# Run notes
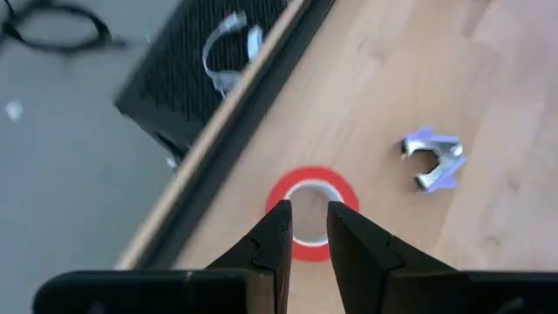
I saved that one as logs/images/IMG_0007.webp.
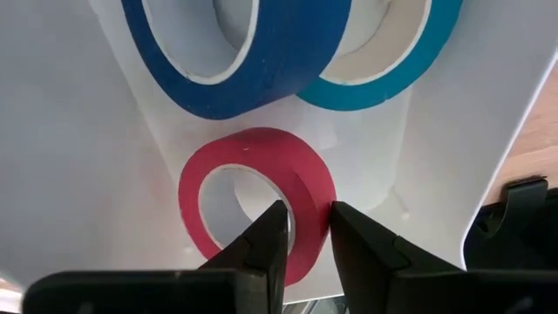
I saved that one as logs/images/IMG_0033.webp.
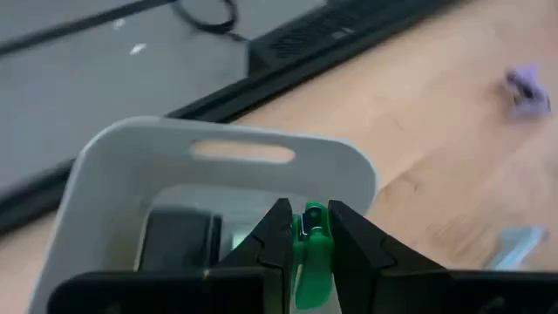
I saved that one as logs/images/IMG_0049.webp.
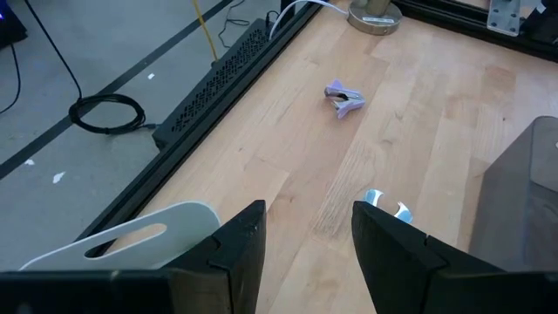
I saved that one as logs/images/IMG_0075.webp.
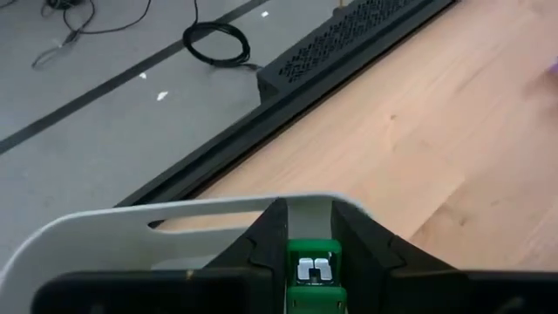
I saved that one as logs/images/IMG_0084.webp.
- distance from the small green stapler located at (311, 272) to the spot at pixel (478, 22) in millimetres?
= 297
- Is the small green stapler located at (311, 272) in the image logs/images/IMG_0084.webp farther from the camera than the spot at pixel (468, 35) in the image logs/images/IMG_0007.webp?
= No
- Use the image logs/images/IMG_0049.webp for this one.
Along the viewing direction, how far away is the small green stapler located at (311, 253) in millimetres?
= 88
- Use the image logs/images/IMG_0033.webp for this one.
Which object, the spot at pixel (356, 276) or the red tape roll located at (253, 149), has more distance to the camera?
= red tape roll located at (253, 149)
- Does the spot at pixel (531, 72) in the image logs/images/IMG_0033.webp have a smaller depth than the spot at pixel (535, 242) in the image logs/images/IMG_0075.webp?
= Yes
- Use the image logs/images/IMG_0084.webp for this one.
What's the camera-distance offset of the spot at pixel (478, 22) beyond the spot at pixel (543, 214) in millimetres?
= 79
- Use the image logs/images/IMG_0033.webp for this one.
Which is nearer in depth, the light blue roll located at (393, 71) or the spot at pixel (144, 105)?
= light blue roll located at (393, 71)
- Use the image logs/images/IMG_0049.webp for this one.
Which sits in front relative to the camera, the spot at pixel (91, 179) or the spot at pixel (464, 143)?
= spot at pixel (91, 179)
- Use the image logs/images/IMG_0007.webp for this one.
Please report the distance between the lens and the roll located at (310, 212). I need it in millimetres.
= 201
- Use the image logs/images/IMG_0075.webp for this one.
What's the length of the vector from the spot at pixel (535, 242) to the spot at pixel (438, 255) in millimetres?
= 308
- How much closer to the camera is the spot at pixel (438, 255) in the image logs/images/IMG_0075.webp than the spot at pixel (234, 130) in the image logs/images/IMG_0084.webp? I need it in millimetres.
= 132
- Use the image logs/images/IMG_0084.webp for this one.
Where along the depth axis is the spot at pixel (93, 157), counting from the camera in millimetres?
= 1167
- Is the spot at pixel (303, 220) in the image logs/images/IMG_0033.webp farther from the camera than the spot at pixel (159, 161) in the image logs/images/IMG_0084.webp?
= No
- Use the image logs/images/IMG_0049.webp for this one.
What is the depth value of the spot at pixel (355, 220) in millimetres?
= 86
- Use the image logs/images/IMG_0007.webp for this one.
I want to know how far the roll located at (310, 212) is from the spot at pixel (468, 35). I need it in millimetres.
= 212
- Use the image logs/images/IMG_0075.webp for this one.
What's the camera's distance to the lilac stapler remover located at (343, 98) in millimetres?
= 380
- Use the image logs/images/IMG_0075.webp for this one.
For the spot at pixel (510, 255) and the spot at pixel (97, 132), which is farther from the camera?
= spot at pixel (97, 132)
